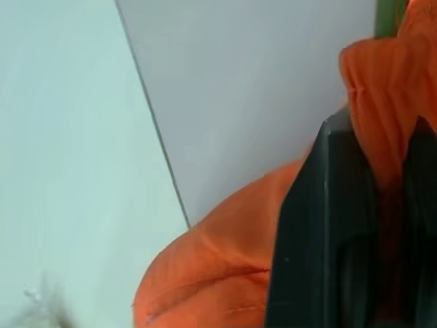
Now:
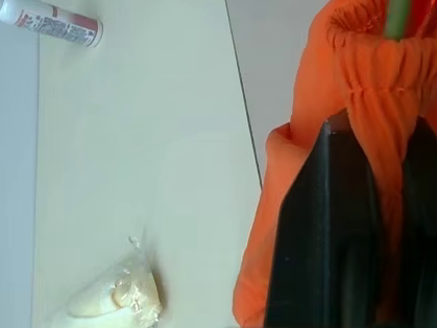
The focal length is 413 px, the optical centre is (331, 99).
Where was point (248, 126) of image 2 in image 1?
[164, 151]
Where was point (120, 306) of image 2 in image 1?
out of view
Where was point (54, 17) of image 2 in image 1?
out of view
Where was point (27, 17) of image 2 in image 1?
out of view
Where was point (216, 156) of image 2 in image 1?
[130, 186]
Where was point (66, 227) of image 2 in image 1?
out of view
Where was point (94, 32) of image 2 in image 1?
out of view
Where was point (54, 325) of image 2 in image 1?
out of view
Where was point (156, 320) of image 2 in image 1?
out of view
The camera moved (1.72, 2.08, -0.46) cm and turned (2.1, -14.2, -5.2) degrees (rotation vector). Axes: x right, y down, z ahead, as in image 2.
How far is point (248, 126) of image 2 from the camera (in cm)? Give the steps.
In image 1: (164, 151)
Lens distortion: small
With the camera's turn undone = (164, 151) rotated by (-2.1, 14.2, 5.2) degrees = (269, 153)
Shift in y = 153 - 126 = 27 px
Pixels from centre = 153 - 99 = 54 px
Depth = (focal length * move down - pixels from centre * move ahead) / shift = (413 * 2.08 - 54 * (-0.46)) / 27 = (859.04 - (-24.84)) / 27 = 883.88 / 27 = 32.7 cm
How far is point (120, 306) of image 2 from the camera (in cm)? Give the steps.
In image 1: out of view, so can't triangulate
Estimated depth ≈ 34.1 cm
